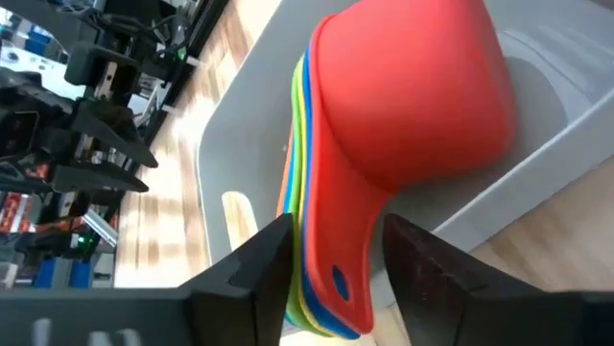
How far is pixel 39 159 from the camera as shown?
0.288 m

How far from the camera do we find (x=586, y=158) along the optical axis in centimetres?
10.8

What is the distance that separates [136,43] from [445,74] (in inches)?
21.44

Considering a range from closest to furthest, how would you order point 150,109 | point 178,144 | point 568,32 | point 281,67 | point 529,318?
point 529,318
point 568,32
point 281,67
point 178,144
point 150,109

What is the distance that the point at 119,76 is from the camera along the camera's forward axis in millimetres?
305

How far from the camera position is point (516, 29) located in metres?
0.149

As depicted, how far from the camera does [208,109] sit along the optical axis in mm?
444

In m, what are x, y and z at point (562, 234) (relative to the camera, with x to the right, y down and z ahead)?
(0.099, 0.023, 0.120)

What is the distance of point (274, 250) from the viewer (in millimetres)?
76

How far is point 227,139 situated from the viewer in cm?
20.7

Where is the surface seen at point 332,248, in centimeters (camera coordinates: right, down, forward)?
(0.7, 2.3, 9.8)

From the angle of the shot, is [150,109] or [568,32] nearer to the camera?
[568,32]

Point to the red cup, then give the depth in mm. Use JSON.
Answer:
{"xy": [413, 106], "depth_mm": 98}

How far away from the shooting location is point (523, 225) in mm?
130

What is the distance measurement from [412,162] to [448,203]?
0.055 metres

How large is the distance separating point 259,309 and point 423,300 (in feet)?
0.131

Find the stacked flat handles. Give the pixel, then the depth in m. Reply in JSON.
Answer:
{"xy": [338, 279], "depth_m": 0.096}

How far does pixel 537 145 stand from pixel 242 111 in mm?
160

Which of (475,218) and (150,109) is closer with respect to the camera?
(475,218)
